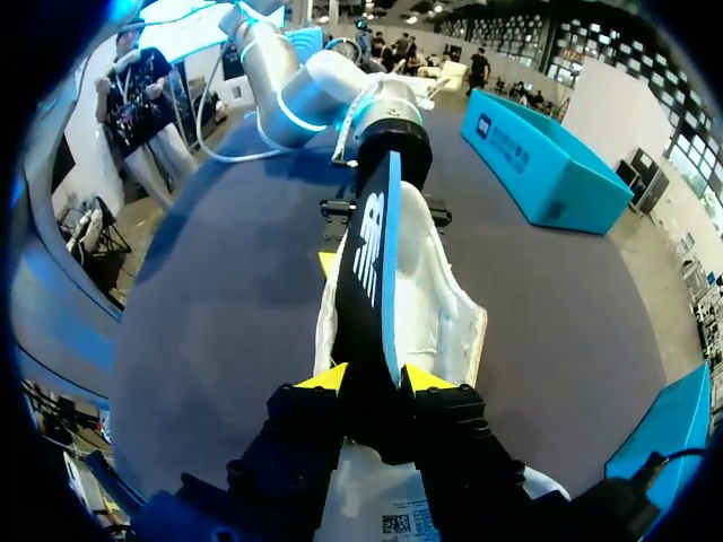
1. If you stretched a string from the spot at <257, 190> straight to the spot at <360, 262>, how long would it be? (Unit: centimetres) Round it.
31 cm
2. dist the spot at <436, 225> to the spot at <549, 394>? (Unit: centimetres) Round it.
23 cm
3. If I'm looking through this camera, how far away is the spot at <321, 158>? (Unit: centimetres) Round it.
39 cm
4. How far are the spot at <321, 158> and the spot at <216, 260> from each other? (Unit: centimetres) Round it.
26 cm
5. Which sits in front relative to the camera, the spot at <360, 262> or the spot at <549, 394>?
the spot at <360, 262>
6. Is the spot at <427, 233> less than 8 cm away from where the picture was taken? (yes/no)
no
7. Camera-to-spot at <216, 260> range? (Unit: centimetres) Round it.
25 cm
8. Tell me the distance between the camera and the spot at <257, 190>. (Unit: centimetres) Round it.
33 cm
